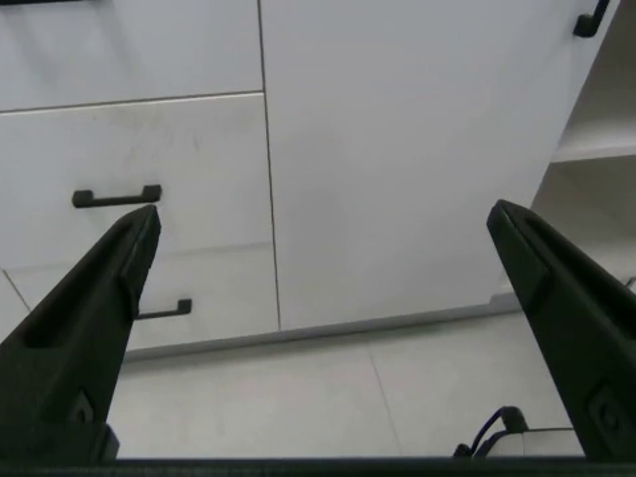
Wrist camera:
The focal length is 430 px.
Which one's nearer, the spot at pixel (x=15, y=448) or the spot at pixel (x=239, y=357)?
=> the spot at pixel (x=15, y=448)
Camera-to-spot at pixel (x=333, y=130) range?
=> approximately 20.5in
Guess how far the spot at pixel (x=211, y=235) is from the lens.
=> approximately 23.0in
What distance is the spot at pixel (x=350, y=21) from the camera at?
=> approximately 17.6in
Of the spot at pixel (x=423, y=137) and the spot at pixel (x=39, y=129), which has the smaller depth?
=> the spot at pixel (x=39, y=129)
